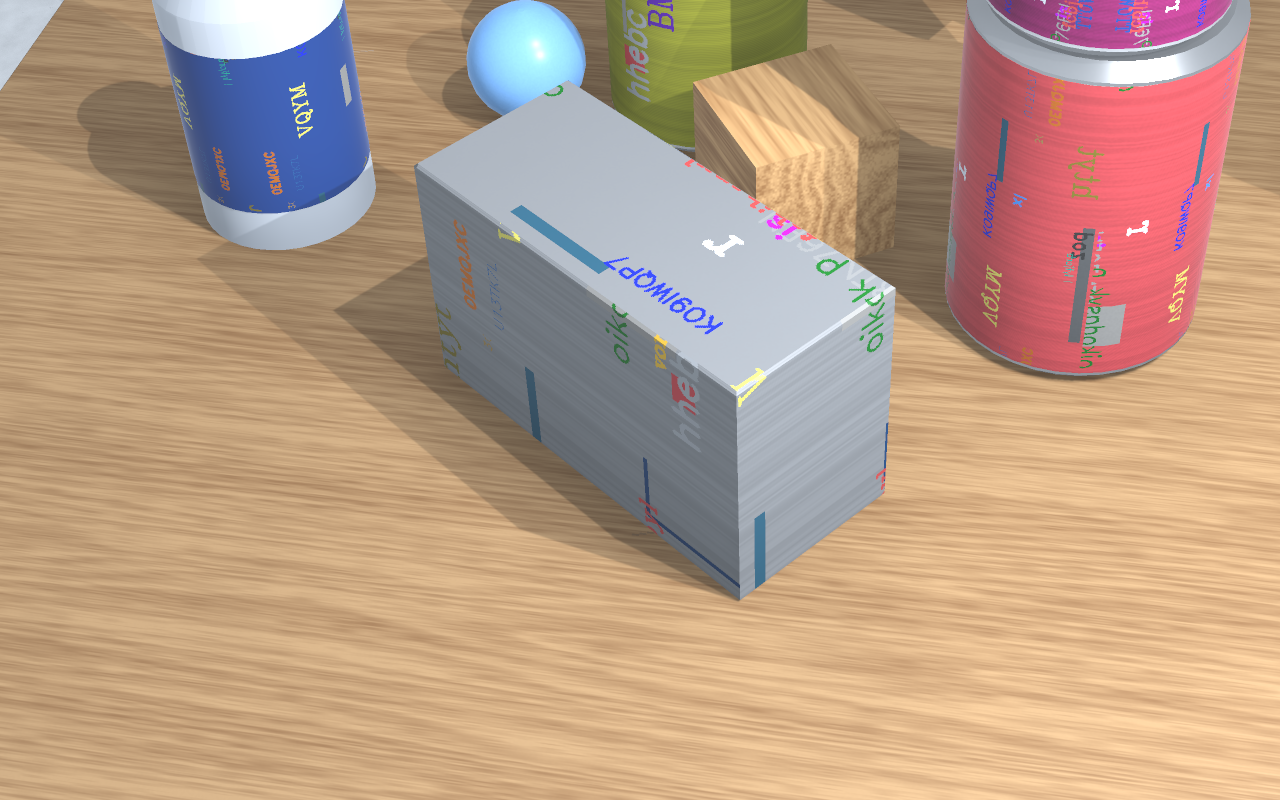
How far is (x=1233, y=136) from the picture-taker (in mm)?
674

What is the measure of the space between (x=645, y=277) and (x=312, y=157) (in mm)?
159

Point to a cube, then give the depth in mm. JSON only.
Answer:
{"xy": [805, 146], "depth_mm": 604}

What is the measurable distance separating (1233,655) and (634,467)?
0.529ft

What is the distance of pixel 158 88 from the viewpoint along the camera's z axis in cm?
72.1

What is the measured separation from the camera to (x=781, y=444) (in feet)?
1.69

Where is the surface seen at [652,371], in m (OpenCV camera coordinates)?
(0.003, -0.007, 0.514)

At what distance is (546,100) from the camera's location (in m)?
0.58

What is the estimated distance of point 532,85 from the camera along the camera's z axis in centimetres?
67.2

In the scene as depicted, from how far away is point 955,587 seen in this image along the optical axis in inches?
21.34

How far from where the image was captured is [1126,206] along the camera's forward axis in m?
0.55

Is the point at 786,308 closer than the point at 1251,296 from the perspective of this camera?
Yes

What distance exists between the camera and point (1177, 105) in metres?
0.53

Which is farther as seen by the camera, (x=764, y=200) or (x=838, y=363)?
(x=764, y=200)

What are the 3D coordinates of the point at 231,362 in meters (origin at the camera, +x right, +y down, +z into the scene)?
(-0.123, -0.011, 0.618)

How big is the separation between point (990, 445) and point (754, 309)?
0.10 metres

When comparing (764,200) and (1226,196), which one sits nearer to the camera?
(764,200)

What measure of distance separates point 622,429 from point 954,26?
10.13 inches

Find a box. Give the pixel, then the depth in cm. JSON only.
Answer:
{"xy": [661, 332], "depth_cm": 50.5}
